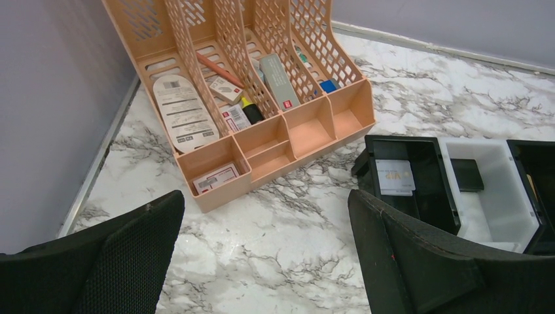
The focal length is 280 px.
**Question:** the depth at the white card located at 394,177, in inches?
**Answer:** 19.2 inches

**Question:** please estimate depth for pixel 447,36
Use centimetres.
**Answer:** 63.9 centimetres

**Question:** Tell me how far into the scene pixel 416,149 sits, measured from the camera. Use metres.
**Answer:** 0.465 metres

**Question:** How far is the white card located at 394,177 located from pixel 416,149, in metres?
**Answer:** 0.059 metres

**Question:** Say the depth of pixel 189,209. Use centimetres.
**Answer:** 43.7 centimetres

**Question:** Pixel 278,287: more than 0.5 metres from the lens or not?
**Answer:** No

